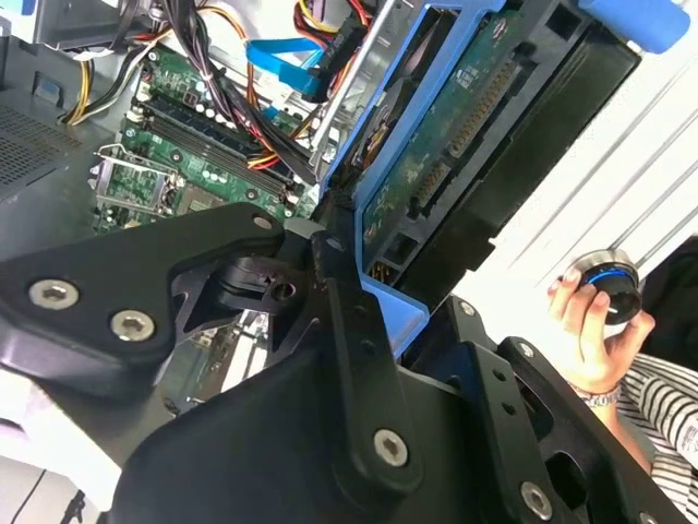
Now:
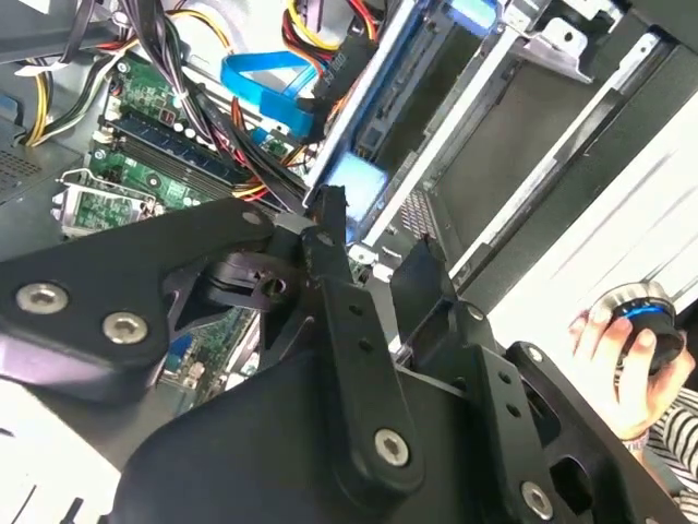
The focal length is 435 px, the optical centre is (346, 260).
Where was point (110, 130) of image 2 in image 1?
[140, 111]
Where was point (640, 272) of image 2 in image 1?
[607, 240]
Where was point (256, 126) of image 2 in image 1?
[268, 106]
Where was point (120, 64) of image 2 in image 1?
[151, 54]
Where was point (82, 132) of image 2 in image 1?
[115, 113]
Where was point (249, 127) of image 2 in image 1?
[262, 107]
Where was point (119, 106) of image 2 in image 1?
[148, 90]
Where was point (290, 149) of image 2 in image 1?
[296, 126]
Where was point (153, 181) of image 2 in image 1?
[176, 157]
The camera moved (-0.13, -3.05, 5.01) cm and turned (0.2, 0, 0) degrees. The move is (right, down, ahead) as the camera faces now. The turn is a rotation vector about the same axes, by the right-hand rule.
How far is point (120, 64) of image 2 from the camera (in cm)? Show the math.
Match in image 1: (151, 54)
Lens distortion: small
Without the rotation = (151, 54) rotated by (-0.2, 0, 0) degrees = (151, 56)
Disparity in x = 151 - 120 = 31 px
Pixels from centre = 151 - 346 = -195 px
Depth = (focal length * move right - pixels from centre * move ahead) / disparity = (435 * (-0.13) - (-195) * 5.01) / 31 = (-56.55 - (-976.95)) / 31 = 920.4 / 31 = 29.7 cm
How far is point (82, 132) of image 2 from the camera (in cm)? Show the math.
Match in image 1: (115, 113)
Lens distortion: small
Without the rotation = (115, 113) rotated by (-0.2, 0, 0) degrees = (115, 115)
Disparity in x = 115 - 82 = 33 px
Pixels from centre = 115 - 346 = -231 px
Depth = (focal length * move right - pixels from centre * move ahead) / disparity = (435 * (-0.13) - (-231) * 5.01) / 33 = (-56.55 - (-1157.31)) / 33 = 1100.76 / 33 = 33.4 cm
